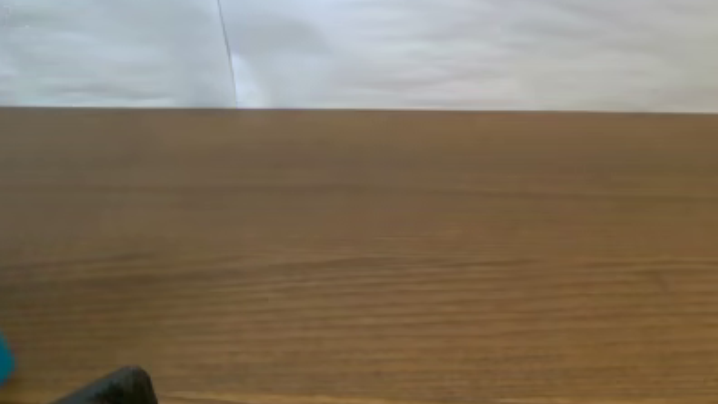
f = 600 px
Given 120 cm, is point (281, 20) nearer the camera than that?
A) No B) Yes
B
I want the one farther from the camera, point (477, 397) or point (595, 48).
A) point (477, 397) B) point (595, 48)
B
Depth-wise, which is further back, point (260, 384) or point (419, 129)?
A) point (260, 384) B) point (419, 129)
B
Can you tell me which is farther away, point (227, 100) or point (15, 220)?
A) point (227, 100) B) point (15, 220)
A
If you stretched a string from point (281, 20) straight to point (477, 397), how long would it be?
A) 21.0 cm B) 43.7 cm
B
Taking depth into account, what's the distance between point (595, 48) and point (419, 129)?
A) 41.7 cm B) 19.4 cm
B
